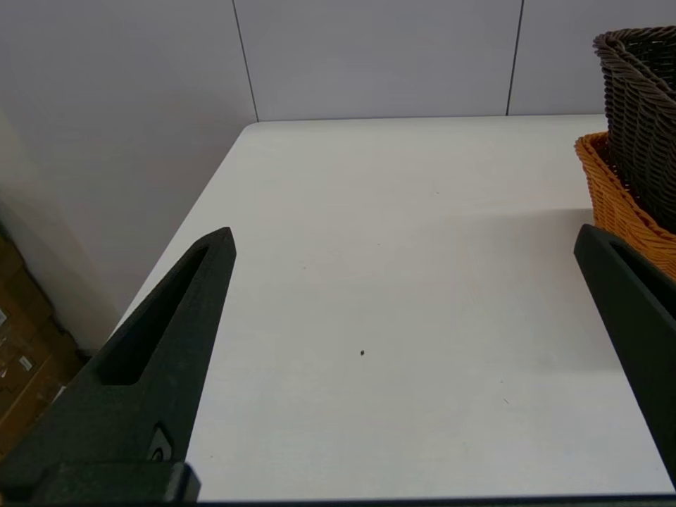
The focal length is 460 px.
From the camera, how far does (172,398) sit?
0.272 feet

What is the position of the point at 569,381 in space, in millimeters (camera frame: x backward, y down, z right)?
(-322, 95, 172)

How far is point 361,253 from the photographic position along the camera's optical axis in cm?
46.4

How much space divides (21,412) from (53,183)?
64.2cm

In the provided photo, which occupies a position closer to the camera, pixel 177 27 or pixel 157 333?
pixel 157 333

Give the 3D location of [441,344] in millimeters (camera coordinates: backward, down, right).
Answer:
(-362, 74, 85)

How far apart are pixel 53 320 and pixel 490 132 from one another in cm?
122.1

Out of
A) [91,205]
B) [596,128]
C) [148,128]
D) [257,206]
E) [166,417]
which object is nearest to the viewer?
[166,417]

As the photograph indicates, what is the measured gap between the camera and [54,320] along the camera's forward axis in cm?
128.0

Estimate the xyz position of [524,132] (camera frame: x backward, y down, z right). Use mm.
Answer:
(-650, -180, 277)

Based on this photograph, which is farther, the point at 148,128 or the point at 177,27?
the point at 148,128

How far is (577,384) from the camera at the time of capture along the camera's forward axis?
12.56 inches

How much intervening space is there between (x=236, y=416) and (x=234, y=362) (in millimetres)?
49

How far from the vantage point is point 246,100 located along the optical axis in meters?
0.752

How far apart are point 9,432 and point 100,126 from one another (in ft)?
2.741

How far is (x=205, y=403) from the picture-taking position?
0.343 metres

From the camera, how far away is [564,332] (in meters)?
0.358

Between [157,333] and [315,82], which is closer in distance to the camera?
[157,333]

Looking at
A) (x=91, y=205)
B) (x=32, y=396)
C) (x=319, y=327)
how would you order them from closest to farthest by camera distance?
(x=319, y=327)
(x=91, y=205)
(x=32, y=396)

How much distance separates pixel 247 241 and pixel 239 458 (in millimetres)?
245

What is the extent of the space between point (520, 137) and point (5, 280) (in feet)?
3.827

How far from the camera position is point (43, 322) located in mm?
1240

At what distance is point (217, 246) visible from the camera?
11.2cm
